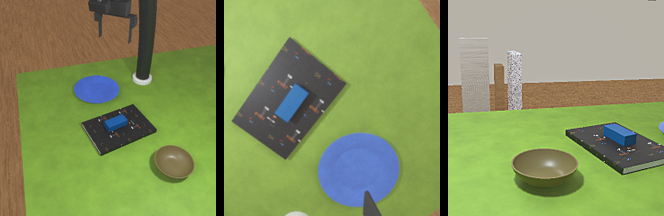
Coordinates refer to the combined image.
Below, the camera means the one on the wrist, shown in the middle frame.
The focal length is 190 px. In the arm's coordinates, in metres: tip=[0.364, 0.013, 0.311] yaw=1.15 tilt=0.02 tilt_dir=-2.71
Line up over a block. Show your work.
Block: pixel (291, 102)
Where the gripper would land: (306, 114)
Error right in the picture ≈ -0.032 m
Error up in the picture ≈ 0.030 m
Picture right, in the arm's axes = (cos(yaw), sin(yaw)) = (cos(1.15), sin(1.15)) = (0.408, 0.913)
Picture up, in the arm's axes = (-sin(yaw), cos(yaw)) = (-0.913, 0.408)
Move = error right × picture right + error up × picture up = -0.032 × (0.408, 0.913) + 0.030 × (-0.913, 0.408) = (-0.040, -0.017) m
Goal = tip + move = (0.364, 0.013) + (-0.040, -0.017) = (0.324, -0.004) m
Distance to move = √((-0.040)² + (-0.017)²) = 0.043 m
Lined up already (within 0.02 m)? 0.043 ≥ 0.02, so no
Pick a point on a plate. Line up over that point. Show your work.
Plate: pixel (358, 169)
Where the gripper would land: (306, 114)
Error right in the picture ≈ 0.130 m
Error up in the picture ≈ -0.141 m
Picture right, in the arm's axes = (cos(yaw), sin(yaw)) = (cos(1.15), sin(1.15)) = (0.408, 0.913)
Picture up, in the arm's axes = (-sin(yaw), cos(yaw)) = (-0.913, 0.408)
Move = error right × picture right + error up × picture up = 0.130 × (0.408, 0.913) + (-0.141) × (-0.913, 0.408) = (0.182, 0.061) m
Goal = tip + move = (0.364, 0.013) + (0.182, 0.061) = (0.546, 0.074) m
Distance to move = √(0.182² + 0.061²) = 0.192 m
Lined up already (within 0.02 m)? 0.192 ≥ 0.02, so no
